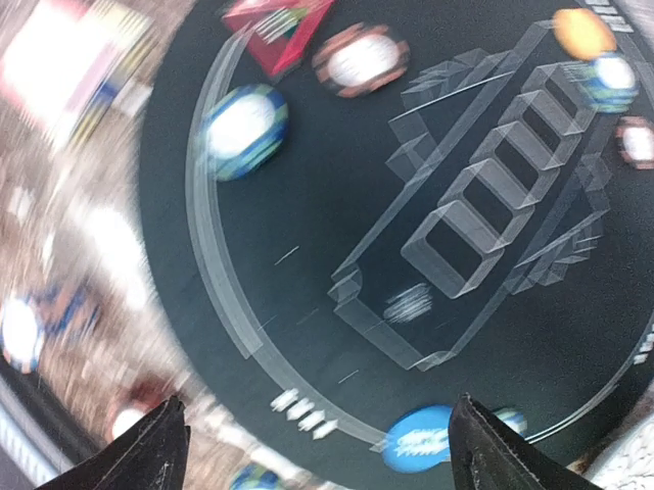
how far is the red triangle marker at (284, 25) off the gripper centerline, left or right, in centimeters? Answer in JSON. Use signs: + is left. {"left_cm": 2.2}
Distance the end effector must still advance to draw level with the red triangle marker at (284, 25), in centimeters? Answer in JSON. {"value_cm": 16.9}
